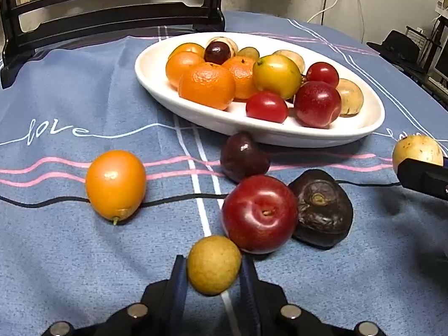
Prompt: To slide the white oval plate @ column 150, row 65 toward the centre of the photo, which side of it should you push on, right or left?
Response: left

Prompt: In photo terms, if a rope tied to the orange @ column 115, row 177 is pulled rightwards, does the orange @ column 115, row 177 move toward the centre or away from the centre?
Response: toward the centre

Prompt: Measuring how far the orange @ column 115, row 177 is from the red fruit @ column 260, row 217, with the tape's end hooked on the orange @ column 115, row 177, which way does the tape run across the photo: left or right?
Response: right

